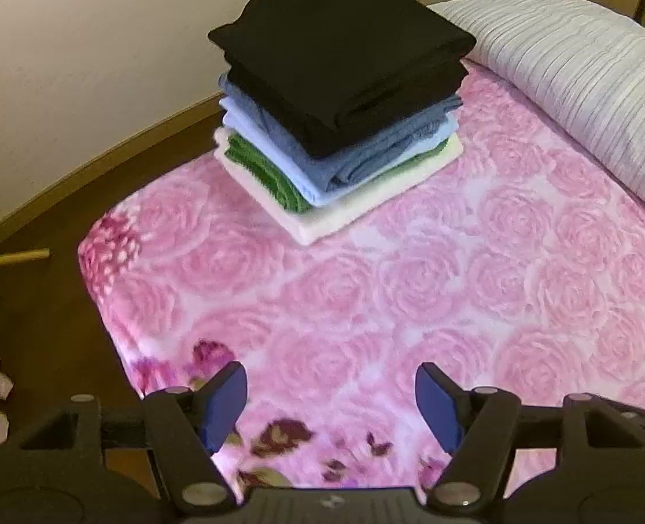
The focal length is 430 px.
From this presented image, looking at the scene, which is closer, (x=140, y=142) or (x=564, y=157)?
(x=564, y=157)

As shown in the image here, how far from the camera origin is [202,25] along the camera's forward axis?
4.121 ft

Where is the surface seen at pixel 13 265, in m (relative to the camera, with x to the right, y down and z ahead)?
(-1.016, 0.009, 1.169)

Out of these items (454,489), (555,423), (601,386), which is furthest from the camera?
(601,386)

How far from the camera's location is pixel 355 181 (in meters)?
0.503

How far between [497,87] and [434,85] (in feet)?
1.296

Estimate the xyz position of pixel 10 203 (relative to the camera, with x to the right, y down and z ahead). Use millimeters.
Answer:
(-1071, -202, 1202)

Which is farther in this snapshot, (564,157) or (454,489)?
(564,157)

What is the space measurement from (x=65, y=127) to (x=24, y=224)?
38.7 centimetres

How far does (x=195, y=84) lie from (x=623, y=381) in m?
1.496

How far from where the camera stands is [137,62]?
1.201 m

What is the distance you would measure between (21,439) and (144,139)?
1.536 meters

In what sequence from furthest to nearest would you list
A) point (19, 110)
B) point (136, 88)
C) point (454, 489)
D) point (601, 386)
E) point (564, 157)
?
point (136, 88)
point (19, 110)
point (564, 157)
point (601, 386)
point (454, 489)

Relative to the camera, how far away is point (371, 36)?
1.389ft

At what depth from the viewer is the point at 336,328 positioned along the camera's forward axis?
51.3 cm

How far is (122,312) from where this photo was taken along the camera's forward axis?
50.9 cm

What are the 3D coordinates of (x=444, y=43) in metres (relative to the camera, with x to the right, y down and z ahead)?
(0.132, -0.238, 0.419)

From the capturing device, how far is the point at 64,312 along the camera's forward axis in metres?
1.086

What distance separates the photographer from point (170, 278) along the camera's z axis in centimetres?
53.6

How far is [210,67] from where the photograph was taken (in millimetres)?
1402

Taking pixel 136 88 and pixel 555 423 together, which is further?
pixel 136 88

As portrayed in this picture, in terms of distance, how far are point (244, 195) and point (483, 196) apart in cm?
36.4

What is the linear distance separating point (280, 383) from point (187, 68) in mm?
1257
